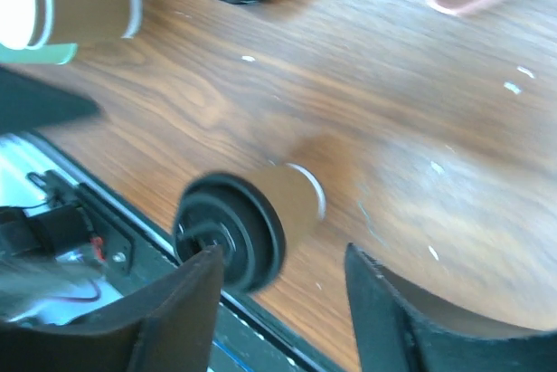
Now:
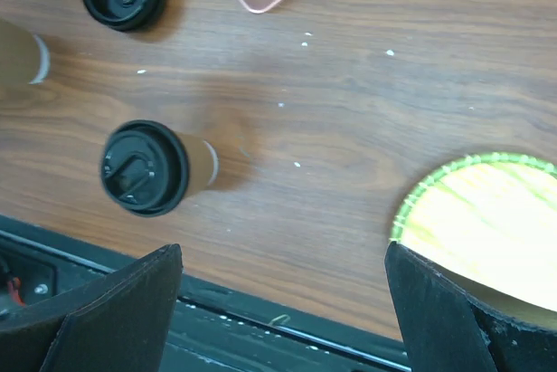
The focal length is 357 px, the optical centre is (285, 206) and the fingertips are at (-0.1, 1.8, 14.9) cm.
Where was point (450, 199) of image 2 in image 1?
out of view
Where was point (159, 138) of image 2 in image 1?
[247, 206]
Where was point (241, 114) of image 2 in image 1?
[373, 161]
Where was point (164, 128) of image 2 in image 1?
[252, 193]
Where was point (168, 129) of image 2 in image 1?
[258, 195]
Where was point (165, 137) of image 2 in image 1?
[253, 205]
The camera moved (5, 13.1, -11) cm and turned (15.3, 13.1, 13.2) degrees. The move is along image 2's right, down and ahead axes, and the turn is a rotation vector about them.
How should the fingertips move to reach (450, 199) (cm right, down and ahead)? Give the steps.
Match in image 1: out of view, so can't triangulate
Depth by eye: about 33.3 cm
Right of the camera = (x - centre x) * depth / focal length = (450 - 285) * 33.3 / 357 = 15.4 cm
Down from the camera = (y - centre y) * depth / focal length = (199 - 206) * 33.3 / 357 = -0.7 cm
From the fingertips = (right, down, depth) - fingertips = (15.4, -0.7, 33.3) - (-0.1, 1.8, 14.9) = (15.5, -2.5, 18.4) cm
Between the fingers? no
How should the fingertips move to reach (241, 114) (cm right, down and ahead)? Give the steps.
Match in image 1: (373, 161)
Lens distortion: small
Without the rotation = (373, 161) rotated by (-15.3, -13.1, -13.2) degrees = (288, 247)
Parallax in y = 247 - 114 = 133 px
Pixels from centre = 247 - 206 = 41 px
Depth = (focal length * move down - pixels from centre * move ahead) / parallax = (357 * 13.1 - 41 * (-11)) / 133 = (4676.7 - (-451)) / 133 = 5127.7 / 133 = 38.6 cm
Right of the camera = (x - centre x) * depth / focal length = (241 - 285) * 38.6 / 357 = -4.8 cm
Down from the camera = (y - centre y) * depth / focal length = (114 - 206) * 38.6 / 357 = -9.9 cm
From the fingertips = (right, down, depth) - fingertips = (-4.8, -9.9, 38.6) - (-0.1, 1.8, 14.9) = (-4.7, -11.7, 23.7) cm
Between the fingers? no
